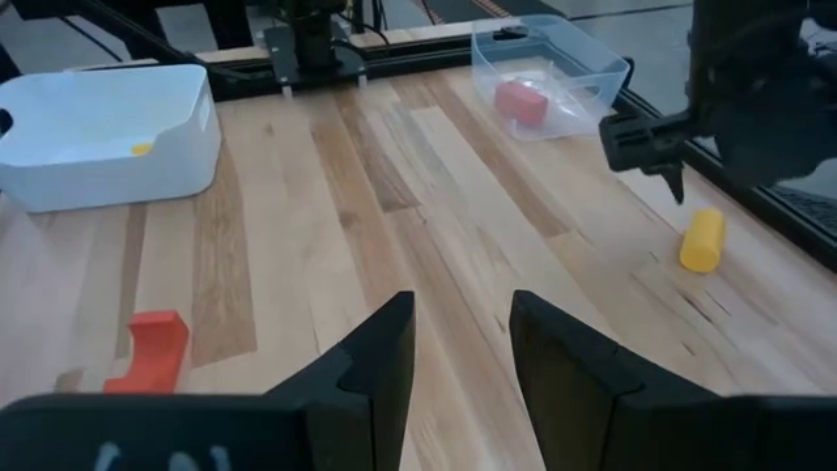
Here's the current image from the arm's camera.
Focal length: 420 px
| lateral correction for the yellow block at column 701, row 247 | Right. |
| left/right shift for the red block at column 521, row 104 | 101 mm right. |
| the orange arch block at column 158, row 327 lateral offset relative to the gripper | 198 mm left. |
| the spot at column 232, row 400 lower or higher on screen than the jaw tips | Lower. |
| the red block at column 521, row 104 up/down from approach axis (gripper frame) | 31 mm up. |
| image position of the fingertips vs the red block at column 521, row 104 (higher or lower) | Lower. |
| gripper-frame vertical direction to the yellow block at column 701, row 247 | Down. |
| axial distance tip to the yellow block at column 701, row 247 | 242 mm. |
